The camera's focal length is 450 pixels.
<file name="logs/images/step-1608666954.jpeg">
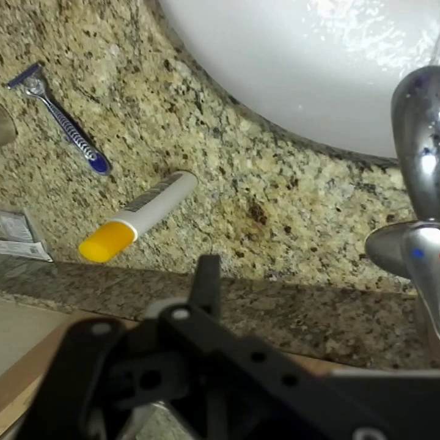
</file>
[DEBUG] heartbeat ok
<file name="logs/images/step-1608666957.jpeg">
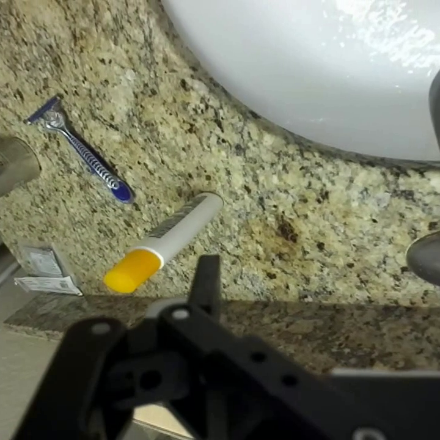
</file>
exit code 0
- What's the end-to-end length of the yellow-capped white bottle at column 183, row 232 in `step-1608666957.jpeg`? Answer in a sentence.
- The length of the yellow-capped white bottle at column 183, row 232 in `step-1608666957.jpeg` is about 0.118 m.
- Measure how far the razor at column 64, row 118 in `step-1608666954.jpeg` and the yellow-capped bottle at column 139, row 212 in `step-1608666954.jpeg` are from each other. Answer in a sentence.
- The distance from the razor at column 64, row 118 in `step-1608666954.jpeg` to the yellow-capped bottle at column 139, row 212 in `step-1608666954.jpeg` is 0.170 m.
